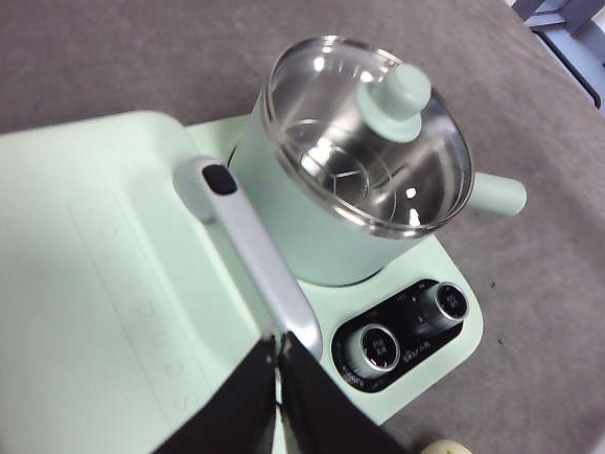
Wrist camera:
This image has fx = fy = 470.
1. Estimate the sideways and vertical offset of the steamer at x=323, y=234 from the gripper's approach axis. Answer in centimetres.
Go 2.7 cm to the right and 3.3 cm down.
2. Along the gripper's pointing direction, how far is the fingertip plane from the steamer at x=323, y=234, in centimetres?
17.1 cm in the pointing direction.
